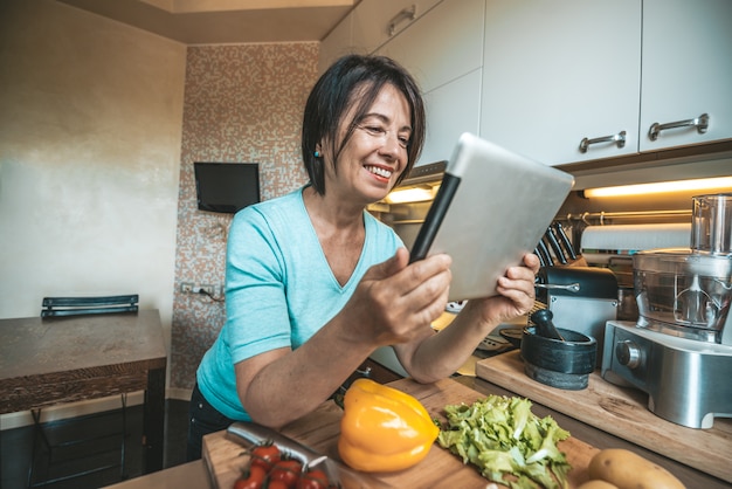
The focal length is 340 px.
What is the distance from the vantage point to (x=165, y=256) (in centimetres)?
266

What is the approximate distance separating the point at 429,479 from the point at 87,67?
10.4 ft

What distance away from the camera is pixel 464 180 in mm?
396

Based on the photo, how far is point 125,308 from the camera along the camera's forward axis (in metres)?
2.13

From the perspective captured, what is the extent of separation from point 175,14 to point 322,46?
39.8 inches

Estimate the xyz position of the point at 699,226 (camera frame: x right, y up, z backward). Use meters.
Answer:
(0.87, 0.05, -0.88)

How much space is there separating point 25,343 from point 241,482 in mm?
1638

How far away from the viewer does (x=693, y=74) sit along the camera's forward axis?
871 mm

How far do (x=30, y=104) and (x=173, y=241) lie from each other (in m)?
1.20

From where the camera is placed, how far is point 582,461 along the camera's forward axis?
0.59 meters

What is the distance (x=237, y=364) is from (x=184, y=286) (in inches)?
94.3

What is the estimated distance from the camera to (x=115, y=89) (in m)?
2.45

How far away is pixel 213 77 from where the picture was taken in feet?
8.89

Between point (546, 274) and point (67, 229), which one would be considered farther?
point (67, 229)

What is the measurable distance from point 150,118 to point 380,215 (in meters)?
1.91

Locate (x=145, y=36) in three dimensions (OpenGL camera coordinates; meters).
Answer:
(-1.67, 1.57, -2.56)

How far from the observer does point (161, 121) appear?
263cm

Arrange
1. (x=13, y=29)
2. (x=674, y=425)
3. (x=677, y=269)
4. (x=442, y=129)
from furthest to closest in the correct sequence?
(x=13, y=29)
(x=442, y=129)
(x=677, y=269)
(x=674, y=425)

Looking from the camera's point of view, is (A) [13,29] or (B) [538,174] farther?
(A) [13,29]

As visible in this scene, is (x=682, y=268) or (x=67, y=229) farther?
(x=67, y=229)

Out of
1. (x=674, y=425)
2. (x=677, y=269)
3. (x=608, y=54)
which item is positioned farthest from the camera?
(x=608, y=54)

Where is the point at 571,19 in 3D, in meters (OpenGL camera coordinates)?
(0.68, 0.75, -1.12)

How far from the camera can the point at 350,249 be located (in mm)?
896
